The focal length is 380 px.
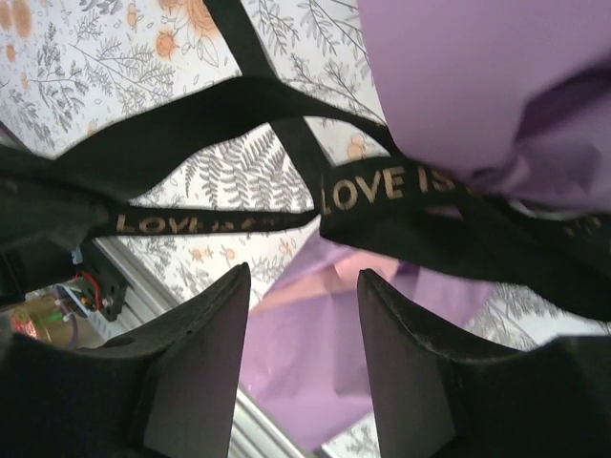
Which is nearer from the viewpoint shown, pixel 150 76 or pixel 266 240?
pixel 266 240

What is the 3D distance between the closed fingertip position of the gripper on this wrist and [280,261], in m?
0.134

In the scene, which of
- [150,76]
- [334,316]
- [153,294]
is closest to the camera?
[334,316]

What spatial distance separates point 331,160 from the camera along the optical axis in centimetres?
23.8

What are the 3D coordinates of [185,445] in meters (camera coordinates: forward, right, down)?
(0.077, -0.025, 0.045)

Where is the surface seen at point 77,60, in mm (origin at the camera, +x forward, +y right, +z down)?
(363, -224, -163)

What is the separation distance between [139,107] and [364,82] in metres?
0.215

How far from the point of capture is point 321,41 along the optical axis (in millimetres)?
222

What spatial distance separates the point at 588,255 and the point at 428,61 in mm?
97

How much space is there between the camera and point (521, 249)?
5.69 inches

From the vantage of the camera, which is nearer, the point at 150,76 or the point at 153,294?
the point at 150,76

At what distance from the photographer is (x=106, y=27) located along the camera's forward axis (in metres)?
0.327

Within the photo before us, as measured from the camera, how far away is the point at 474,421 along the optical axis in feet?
0.175

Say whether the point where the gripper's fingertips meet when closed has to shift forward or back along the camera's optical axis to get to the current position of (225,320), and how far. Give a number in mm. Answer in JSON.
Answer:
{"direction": "back", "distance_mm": 45}

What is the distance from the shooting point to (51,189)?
4.27 inches

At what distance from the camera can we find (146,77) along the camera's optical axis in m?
0.314

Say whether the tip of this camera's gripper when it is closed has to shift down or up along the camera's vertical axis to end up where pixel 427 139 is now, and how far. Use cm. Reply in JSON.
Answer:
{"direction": "up", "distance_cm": 4.7}

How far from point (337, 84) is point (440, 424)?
0.200 meters

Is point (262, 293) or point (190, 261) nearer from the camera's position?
point (262, 293)

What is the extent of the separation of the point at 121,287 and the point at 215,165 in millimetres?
211

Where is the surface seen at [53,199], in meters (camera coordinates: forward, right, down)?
(0.108, -0.074, -0.008)

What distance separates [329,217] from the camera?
0.148 metres

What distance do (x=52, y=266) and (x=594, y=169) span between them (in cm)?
48.3

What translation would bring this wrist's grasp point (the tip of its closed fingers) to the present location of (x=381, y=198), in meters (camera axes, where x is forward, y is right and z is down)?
(-0.013, 0.029, -0.029)

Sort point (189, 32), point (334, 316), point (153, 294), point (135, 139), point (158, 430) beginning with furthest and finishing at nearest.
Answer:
point (153, 294)
point (189, 32)
point (334, 316)
point (135, 139)
point (158, 430)

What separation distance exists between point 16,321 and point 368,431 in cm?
48.6

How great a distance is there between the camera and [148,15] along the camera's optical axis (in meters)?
0.295
